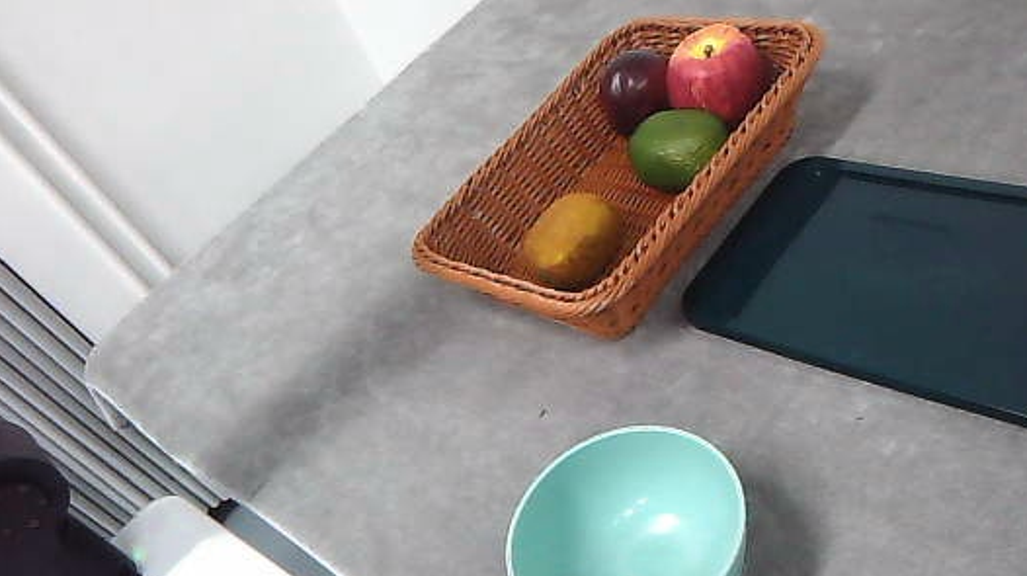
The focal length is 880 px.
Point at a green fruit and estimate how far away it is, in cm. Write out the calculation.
Location: (678, 147)
Opposite edges: (640, 180), (704, 111)
Size in pixels = sqrt((704 - 640)^2 + (180 - 111)^2) = 94 px
Actual size ≈ 6.3 cm
Depth = focal length * actual size / size in pixels = 880 * 6.3 / 94 = 59.0 cm
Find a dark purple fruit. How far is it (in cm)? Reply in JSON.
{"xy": [639, 84], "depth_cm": 65.0}
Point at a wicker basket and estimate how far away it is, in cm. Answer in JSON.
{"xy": [528, 172], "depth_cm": 66.7}
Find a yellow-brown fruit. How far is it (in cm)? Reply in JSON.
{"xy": [573, 239], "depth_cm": 58.0}
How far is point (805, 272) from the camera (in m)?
0.56
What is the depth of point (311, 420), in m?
0.64
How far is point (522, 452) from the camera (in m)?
0.55
